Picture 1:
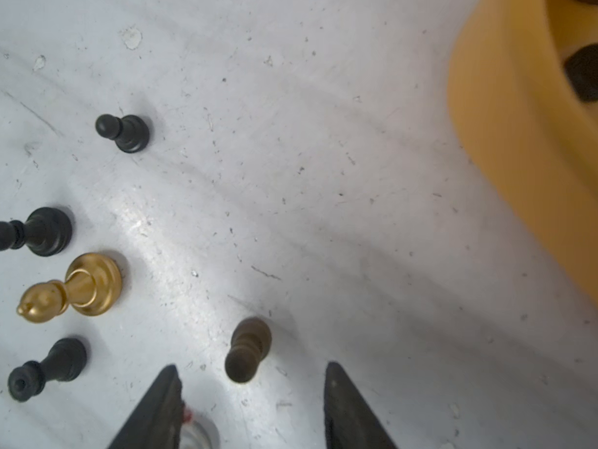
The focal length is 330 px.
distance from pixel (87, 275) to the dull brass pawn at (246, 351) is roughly 7.2 cm
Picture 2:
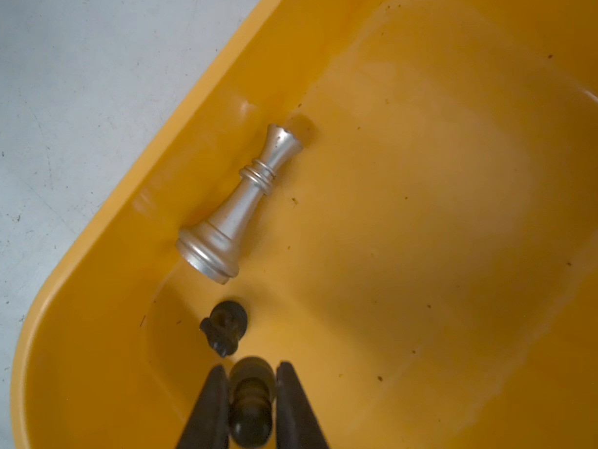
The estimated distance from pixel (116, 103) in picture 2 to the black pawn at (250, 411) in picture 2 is 14.8 cm.
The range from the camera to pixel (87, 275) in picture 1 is 12.5 cm.
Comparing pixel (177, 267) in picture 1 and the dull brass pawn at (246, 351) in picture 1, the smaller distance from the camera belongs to the dull brass pawn at (246, 351) in picture 1.
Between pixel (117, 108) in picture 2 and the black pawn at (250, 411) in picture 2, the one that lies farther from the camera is pixel (117, 108) in picture 2.
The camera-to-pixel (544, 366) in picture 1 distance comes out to 13.4 cm.
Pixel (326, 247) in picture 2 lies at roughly 15.3 cm from the camera.
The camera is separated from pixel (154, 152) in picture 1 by 13.4 cm.
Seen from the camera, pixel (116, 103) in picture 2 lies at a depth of 15.5 cm.
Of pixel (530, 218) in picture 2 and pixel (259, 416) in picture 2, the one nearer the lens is pixel (259, 416) in picture 2.
